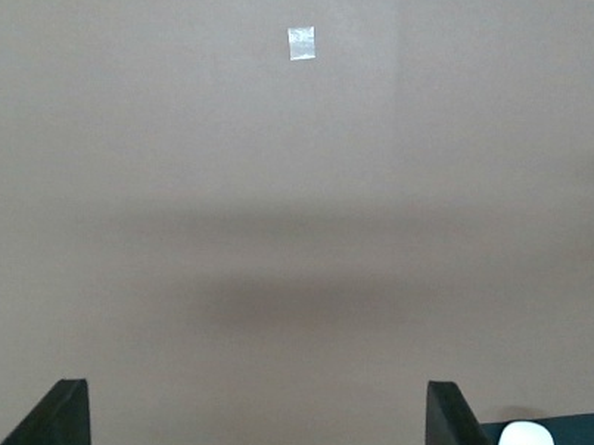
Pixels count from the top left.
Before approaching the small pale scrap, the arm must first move 1.3 cm to the right and 16.5 cm up.
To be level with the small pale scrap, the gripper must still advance 39.9 cm.
